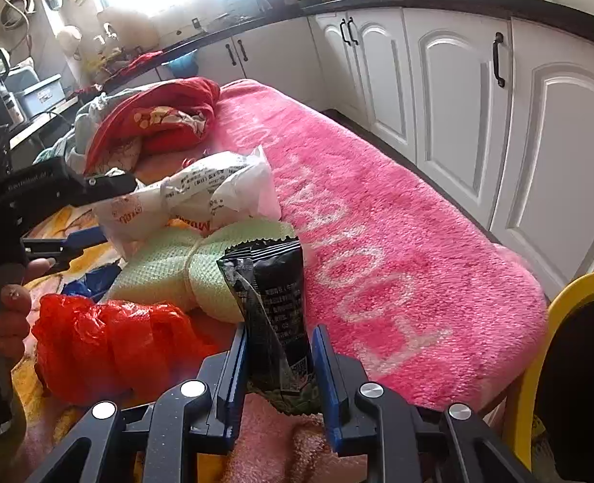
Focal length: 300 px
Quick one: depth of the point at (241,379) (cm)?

I'd estimate 8.7 centimetres.

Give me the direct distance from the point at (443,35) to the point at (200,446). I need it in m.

Around 0.889 metres, point to point.

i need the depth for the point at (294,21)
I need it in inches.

Estimated at 50.3 inches.

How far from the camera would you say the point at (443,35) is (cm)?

About 56.8 centimetres.

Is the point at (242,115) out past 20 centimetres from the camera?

Yes

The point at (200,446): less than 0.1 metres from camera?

Yes

